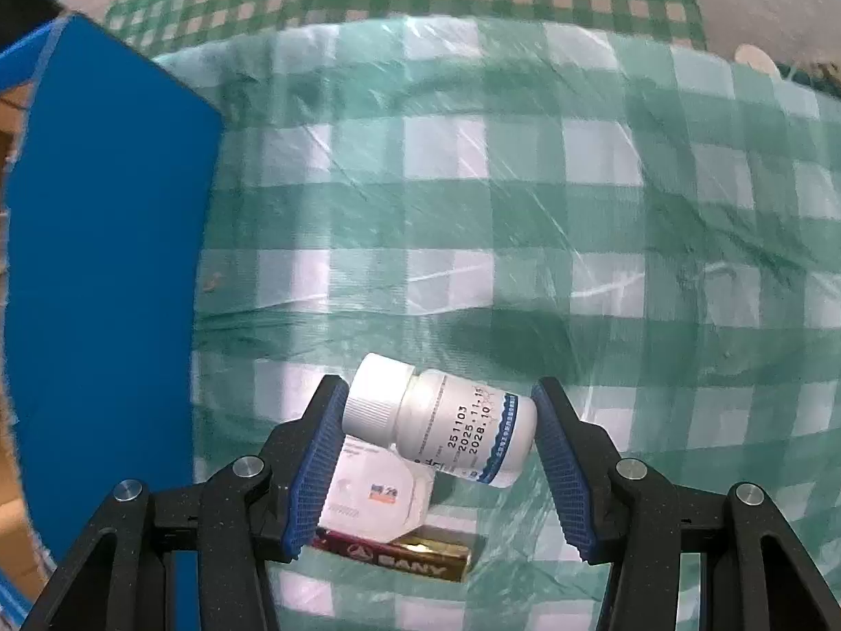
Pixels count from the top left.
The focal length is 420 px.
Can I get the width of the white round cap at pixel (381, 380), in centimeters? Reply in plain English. For the white round cap at pixel (381, 380), the width is 1.4 centimeters.
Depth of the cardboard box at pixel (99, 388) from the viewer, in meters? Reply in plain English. The range from the camera to the cardboard box at pixel (99, 388) is 0.116 meters.
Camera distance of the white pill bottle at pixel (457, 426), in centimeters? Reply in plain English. The white pill bottle at pixel (457, 426) has a depth from the camera of 10.6 centimeters.
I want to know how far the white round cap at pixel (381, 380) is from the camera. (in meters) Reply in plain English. The white round cap at pixel (381, 380) sits 0.111 meters from the camera.
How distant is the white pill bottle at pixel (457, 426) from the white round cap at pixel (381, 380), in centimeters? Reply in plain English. Between the white round cap at pixel (381, 380) and the white pill bottle at pixel (457, 426), the distance is 2.4 centimeters.
